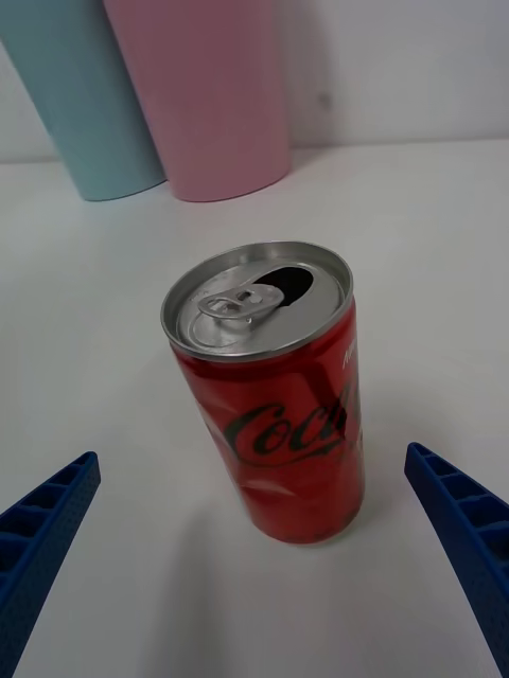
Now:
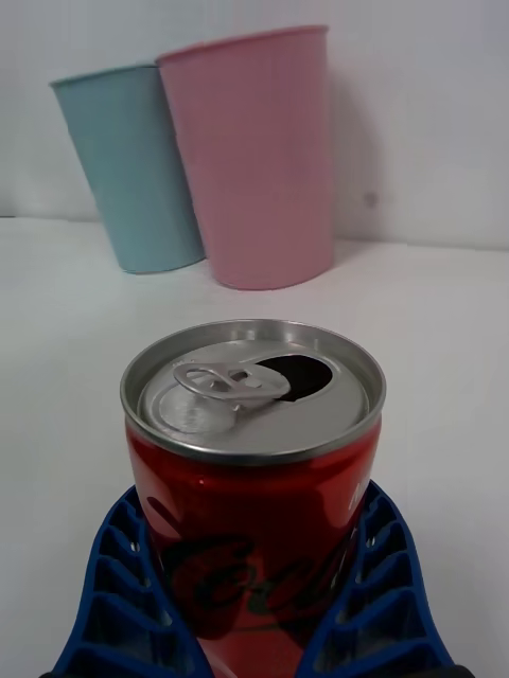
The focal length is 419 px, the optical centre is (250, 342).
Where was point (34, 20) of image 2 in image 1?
out of view
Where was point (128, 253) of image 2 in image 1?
[88, 181]
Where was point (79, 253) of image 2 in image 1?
[38, 191]
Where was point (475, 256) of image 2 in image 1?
[426, 148]
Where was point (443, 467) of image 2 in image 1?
[388, 321]
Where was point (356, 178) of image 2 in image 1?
[307, 80]
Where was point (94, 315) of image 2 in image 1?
[61, 243]
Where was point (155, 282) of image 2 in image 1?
[118, 207]
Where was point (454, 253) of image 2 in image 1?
[407, 148]
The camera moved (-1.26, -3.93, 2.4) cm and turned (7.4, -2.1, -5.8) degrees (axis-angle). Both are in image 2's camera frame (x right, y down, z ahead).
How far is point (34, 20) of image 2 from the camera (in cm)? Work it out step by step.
Match in image 1: out of view, so can't triangulate
Estimated depth ≈ 63.3 cm
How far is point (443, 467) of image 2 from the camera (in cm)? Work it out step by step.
Match in image 1: (388, 321)
Lens distortion: small
Corrected for the turn = (388, 321) rotated by (-7.4, 2.1, 5.8) degrees = (405, 390)
Shift in y = 390 − 467 = -77 px
Pixels from centre = 390 − 342 = 48 px
Depth = (focal length × move down − pixels from centre × move ahead) / shift = (419 × (-3.93) − 48 × 2.4) / (-77) = (-1646.67 − 115.2) / (-77) = -1761.87 / (-77) = 22.9 cm
